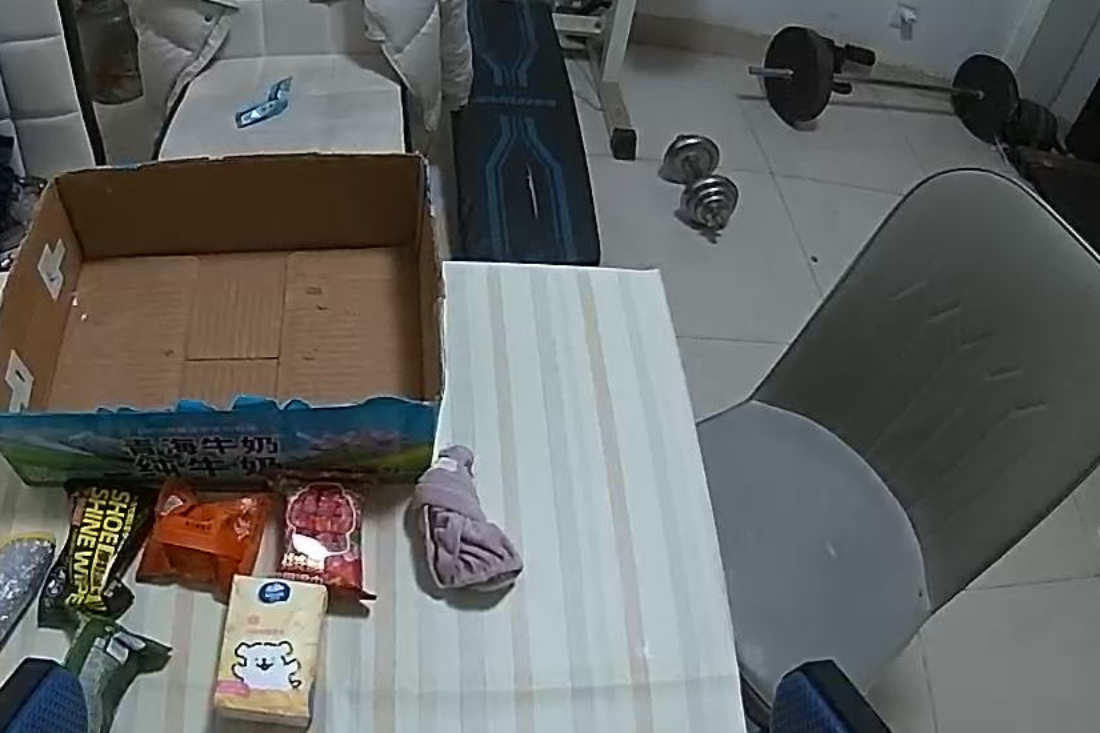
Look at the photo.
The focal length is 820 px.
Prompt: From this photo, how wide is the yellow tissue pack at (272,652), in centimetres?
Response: 6.4 centimetres

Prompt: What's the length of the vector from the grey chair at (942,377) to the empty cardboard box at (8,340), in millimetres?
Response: 948 millimetres

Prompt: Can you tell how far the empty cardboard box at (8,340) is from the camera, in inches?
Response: 22.0 inches

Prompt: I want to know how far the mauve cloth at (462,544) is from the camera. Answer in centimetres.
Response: 54.3 centimetres

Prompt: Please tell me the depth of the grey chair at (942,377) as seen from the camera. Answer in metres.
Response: 0.821 metres

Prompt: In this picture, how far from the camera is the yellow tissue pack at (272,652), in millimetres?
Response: 492 millimetres

